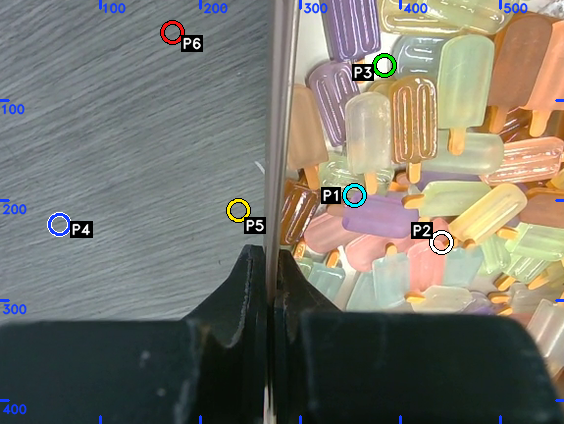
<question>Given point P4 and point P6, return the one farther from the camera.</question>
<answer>It's point P4.</answer>
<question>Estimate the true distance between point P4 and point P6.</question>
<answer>Close to 12.6 centimeters.</answer>
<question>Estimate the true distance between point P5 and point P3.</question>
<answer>~9.9 centimeters</answer>
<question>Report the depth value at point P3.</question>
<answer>13.8 centimeters, roughly.</answer>
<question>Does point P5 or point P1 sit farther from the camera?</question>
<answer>Point P5 is the farther one.</answer>
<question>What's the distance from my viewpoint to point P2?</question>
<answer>16.6 centimeters or so.</answer>
